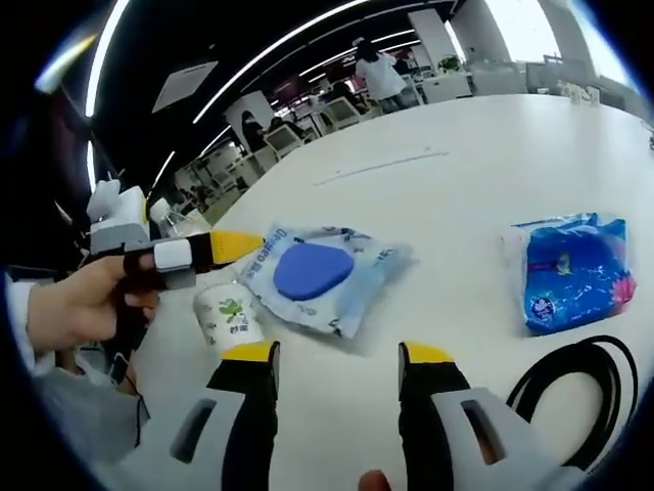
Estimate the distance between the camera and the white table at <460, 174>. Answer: The depth is 25.6 cm.
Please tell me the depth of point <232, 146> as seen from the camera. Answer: Somewhere near 469.4 cm.
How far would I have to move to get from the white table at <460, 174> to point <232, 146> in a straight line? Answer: approx 587.8 cm
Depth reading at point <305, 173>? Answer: Its depth is about 58.9 cm.
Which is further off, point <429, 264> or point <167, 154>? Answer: I'd go with point <167, 154>.
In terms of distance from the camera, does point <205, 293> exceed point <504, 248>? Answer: yes
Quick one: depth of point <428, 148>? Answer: Somewhere near 35.9 cm.
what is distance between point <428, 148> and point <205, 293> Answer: I'd say 42.8 cm.
